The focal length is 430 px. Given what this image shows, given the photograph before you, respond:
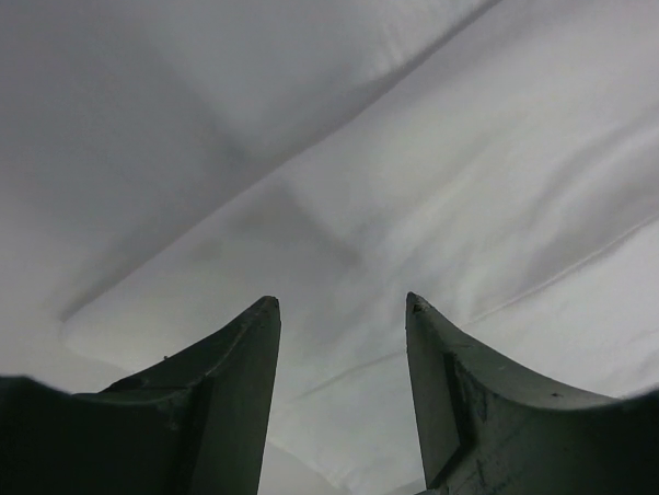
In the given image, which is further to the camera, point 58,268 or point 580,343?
point 580,343

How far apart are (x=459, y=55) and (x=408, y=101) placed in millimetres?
20

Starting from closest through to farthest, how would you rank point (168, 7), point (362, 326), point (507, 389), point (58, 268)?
point (507, 389)
point (168, 7)
point (58, 268)
point (362, 326)

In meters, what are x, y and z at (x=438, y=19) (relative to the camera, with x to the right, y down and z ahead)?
(0.032, -0.067, 0.125)

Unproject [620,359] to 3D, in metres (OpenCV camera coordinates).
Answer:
(0.163, 0.063, 0.233)

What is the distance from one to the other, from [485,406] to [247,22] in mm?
116

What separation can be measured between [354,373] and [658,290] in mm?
154

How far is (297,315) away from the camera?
0.193 metres

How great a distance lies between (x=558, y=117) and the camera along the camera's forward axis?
146 millimetres

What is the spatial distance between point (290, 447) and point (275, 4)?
235 millimetres

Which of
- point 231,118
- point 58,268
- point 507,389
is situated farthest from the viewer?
point 58,268

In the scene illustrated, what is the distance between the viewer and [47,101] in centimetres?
13.1

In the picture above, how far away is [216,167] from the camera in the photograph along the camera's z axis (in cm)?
14.8

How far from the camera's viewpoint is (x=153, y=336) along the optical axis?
0.635 ft

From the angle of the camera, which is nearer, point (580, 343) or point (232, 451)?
point (232, 451)

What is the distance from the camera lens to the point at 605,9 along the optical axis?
0.126 metres

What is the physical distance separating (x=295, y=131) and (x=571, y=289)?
0.148 meters

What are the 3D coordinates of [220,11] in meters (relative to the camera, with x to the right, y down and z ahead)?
(-0.030, -0.066, 0.120)

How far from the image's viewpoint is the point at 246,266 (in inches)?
6.85

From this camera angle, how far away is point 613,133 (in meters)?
0.151

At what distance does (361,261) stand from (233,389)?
0.097 m

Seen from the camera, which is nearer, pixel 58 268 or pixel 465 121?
pixel 465 121

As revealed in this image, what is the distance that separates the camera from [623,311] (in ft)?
0.684
